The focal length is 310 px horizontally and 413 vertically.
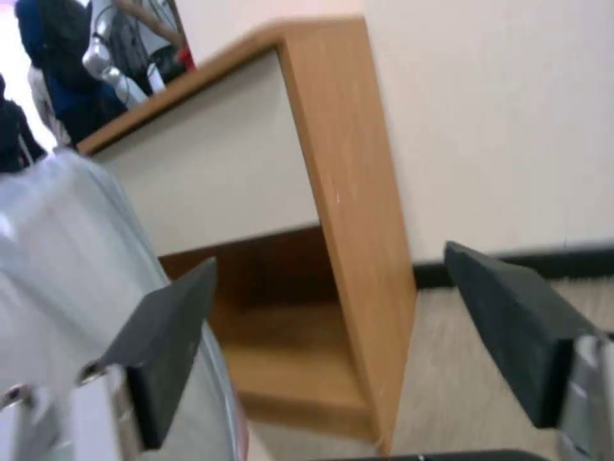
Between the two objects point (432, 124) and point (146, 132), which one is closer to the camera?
point (146, 132)

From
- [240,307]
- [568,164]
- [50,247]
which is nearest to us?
[50,247]

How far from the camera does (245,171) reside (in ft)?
1.266

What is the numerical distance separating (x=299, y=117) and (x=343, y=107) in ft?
0.374

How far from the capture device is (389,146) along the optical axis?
0.630 metres

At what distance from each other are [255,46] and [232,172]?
0.126 meters

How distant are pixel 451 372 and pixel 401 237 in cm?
21.3

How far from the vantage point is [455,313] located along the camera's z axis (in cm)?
62.5

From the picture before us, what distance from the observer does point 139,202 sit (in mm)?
487

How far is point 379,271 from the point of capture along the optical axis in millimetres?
497

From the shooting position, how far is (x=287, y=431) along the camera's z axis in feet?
1.756

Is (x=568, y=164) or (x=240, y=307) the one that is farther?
(x=240, y=307)

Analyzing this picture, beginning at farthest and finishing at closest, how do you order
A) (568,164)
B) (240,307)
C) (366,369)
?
1. (240,307)
2. (568,164)
3. (366,369)

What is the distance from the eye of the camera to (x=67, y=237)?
15.9 centimetres

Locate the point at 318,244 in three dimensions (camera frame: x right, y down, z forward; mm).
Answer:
(25, 26, 749)

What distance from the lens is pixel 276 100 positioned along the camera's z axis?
33.6cm

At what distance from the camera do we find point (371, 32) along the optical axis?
58.3cm

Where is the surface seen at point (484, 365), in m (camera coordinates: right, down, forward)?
(0.293, 0.168, 0.513)

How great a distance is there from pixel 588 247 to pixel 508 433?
33.6 cm

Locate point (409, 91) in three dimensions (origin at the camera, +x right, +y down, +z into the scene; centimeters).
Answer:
(19.3, -19.7, 59.5)

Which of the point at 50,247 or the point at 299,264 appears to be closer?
the point at 50,247

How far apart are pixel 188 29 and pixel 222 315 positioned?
511 mm

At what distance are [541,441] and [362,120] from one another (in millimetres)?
412
